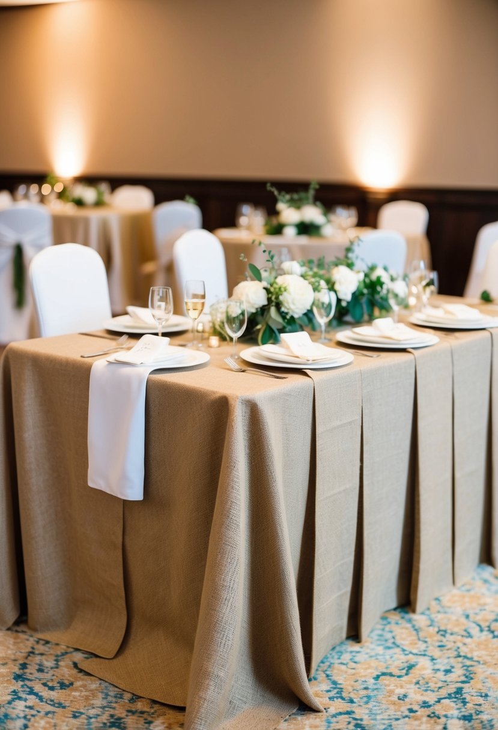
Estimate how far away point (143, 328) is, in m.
2.666
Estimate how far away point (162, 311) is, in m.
2.316
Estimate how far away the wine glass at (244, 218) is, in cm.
581.6
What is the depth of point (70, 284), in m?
2.881
